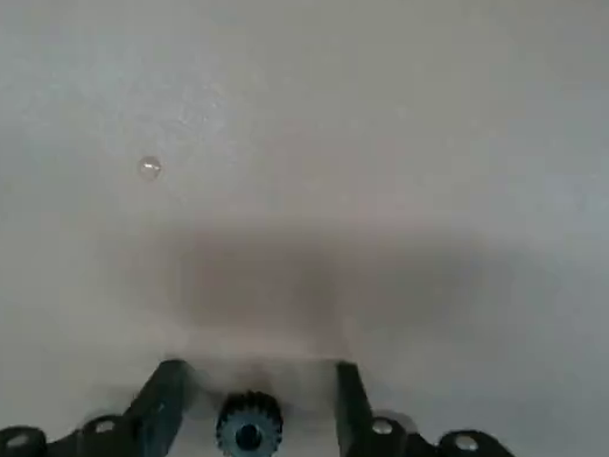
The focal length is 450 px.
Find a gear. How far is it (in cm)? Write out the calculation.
Position in the image: (251, 422)
Edge pixels: (216, 429), (281, 429)
Size in the image = 281 - 216 = 65 px
Real size ≈ 2.1 cm
Distance = focal length * real size / size in the image = 450 * 2.1 / 65 = 14.5 cm
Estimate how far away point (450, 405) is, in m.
0.16
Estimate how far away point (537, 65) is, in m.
0.15
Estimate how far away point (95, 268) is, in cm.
15.0
